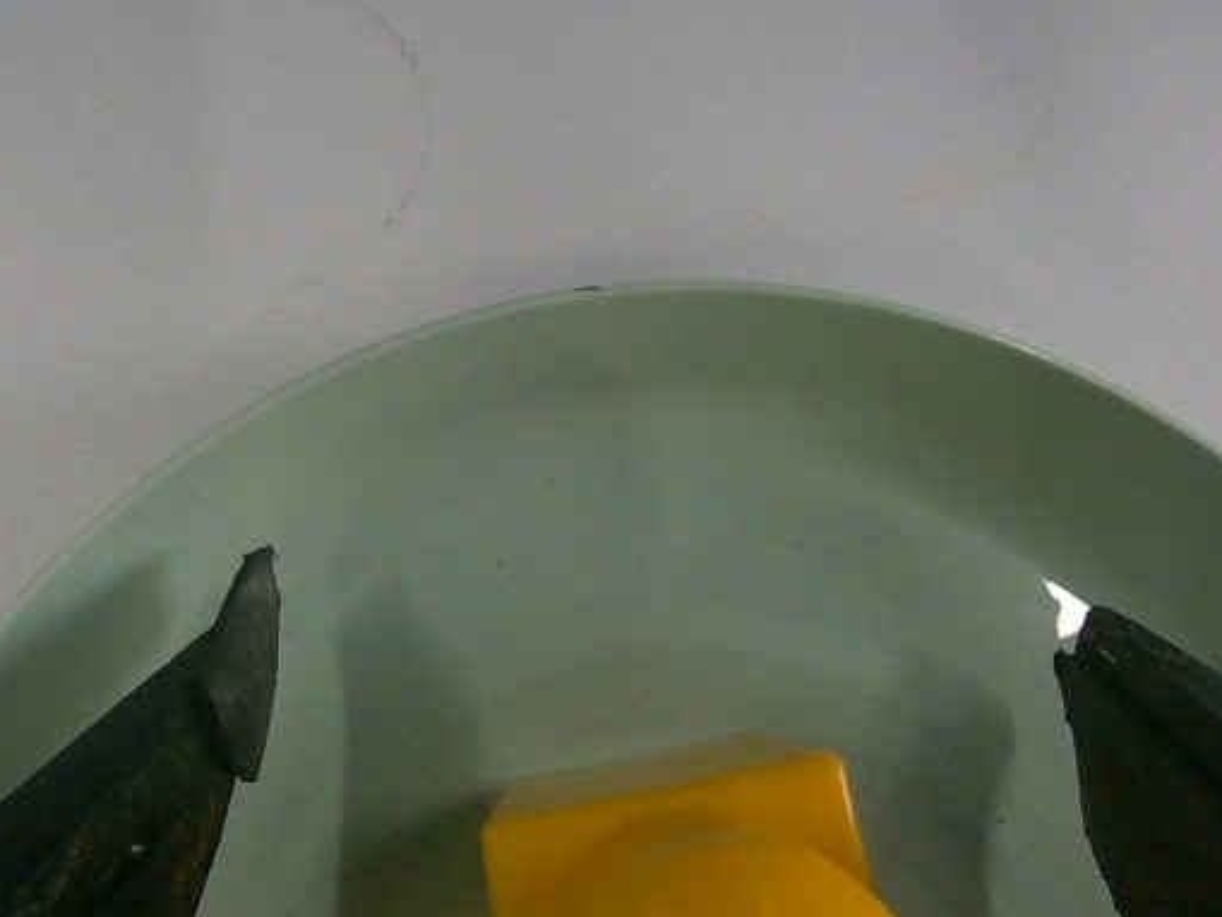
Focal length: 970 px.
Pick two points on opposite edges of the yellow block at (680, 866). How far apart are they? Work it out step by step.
True size ≈ 3.7 cm
Endpoints: (486, 866), (870, 866)
Size in the image = 870 − 486 = 384 px
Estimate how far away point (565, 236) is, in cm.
13.6
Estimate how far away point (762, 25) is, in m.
0.148
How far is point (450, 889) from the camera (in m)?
0.109
